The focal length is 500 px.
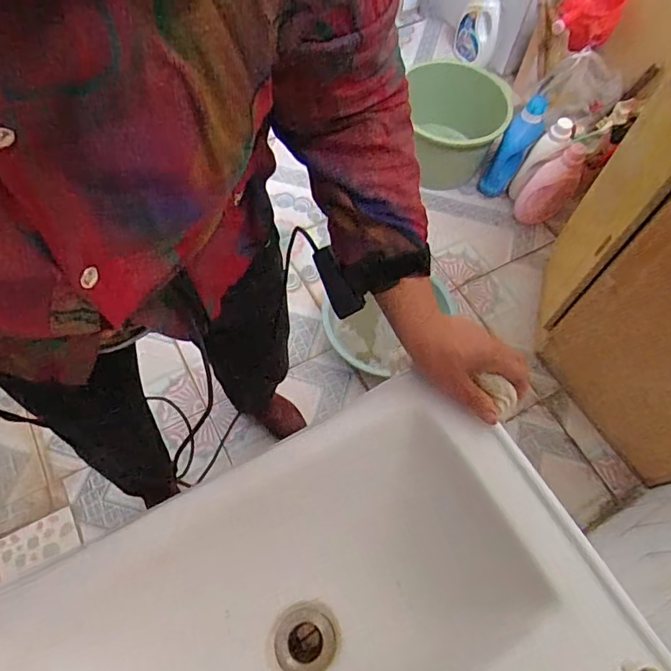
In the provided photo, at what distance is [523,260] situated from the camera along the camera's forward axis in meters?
1.514

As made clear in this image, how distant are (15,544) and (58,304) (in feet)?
3.621

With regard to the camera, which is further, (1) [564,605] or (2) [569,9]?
(2) [569,9]

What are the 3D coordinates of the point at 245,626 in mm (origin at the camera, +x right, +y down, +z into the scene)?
(-88, 284, 486)

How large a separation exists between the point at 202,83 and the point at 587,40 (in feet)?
6.046

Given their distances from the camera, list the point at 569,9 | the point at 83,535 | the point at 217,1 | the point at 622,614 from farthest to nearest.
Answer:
the point at 569,9 > the point at 83,535 > the point at 622,614 > the point at 217,1

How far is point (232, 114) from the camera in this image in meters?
0.243

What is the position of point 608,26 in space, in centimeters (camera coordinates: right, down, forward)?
(89.6, -101.2, 163.1)

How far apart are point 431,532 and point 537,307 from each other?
1.073 metres

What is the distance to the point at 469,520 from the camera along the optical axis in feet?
1.531

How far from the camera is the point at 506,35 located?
1.852 metres

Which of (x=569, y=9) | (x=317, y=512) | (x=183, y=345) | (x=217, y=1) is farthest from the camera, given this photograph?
(x=569, y=9)

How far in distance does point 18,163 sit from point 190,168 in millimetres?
76

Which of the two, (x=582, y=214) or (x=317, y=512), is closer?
(x=317, y=512)

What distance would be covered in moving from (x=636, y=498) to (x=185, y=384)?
3.770 feet

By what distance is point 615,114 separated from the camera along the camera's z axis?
1.546 m

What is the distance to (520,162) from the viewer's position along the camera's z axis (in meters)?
1.603

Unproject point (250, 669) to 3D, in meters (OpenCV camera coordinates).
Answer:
(-0.080, 0.314, 0.468)

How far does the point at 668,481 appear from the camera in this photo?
3.708 feet

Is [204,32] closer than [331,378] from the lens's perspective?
Yes

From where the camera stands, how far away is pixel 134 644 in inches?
17.51

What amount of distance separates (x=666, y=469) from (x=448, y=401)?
37.72 inches

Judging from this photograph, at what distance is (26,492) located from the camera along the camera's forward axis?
3.795 ft
